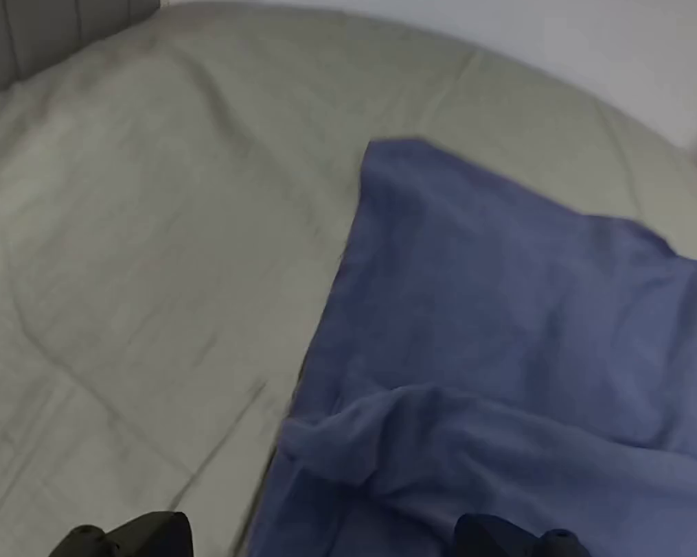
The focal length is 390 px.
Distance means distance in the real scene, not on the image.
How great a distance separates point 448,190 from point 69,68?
1.792ft

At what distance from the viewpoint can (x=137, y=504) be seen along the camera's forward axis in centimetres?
12.1

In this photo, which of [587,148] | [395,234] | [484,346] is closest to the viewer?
[484,346]

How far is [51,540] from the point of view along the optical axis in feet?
0.33

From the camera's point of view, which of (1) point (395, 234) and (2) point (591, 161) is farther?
(2) point (591, 161)

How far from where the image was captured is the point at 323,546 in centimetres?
12.6

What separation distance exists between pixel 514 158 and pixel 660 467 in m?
0.31

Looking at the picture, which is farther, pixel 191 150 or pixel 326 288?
pixel 191 150

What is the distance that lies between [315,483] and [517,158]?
0.36 m

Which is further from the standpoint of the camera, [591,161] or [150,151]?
[591,161]

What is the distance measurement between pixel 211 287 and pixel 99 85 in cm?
36.4

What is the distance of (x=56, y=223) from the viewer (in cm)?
21.5

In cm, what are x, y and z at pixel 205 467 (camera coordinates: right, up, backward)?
(-5.8, -7.5, -13.8)

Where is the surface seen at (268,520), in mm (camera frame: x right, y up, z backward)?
(-30, -92, -127)

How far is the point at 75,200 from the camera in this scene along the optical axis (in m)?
0.23

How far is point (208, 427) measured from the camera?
149 mm

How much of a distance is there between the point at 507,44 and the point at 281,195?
2.721 feet

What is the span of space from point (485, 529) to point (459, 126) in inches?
15.34

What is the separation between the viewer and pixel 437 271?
0.759 feet

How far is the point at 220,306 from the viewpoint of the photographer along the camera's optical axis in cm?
19.1

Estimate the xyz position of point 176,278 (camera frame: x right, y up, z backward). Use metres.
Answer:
(-0.093, 0.002, -0.199)

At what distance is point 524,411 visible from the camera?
17.8 centimetres

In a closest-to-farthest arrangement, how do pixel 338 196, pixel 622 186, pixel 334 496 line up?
pixel 334 496 < pixel 338 196 < pixel 622 186
